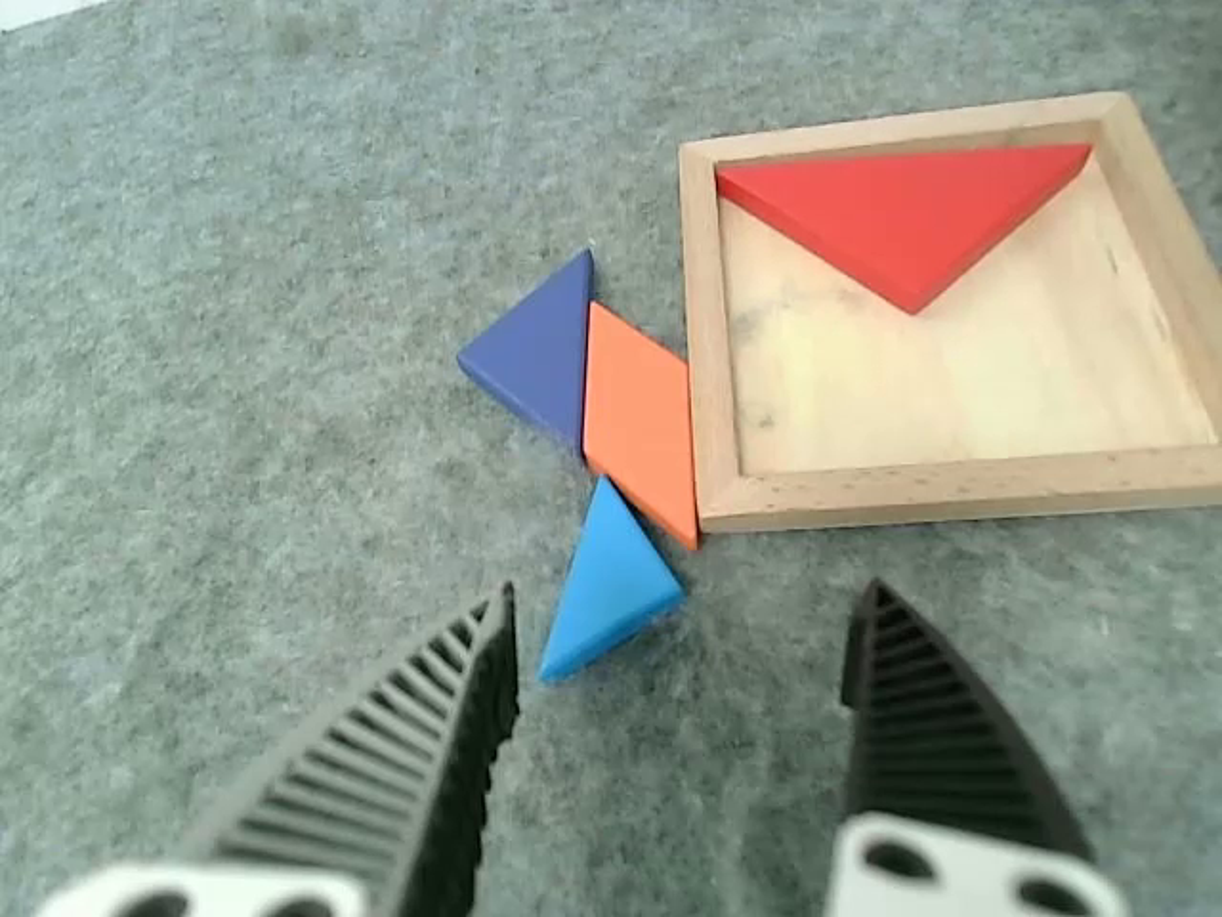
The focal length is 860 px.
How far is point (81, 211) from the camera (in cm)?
28.8
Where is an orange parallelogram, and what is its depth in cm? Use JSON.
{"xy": [638, 423], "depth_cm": 20.3}
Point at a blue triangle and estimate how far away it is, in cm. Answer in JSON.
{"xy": [606, 591], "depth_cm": 17.9}
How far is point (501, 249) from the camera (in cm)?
24.7
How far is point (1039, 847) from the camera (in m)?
0.079
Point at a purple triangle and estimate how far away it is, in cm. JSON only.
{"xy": [539, 354], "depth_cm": 21.5}
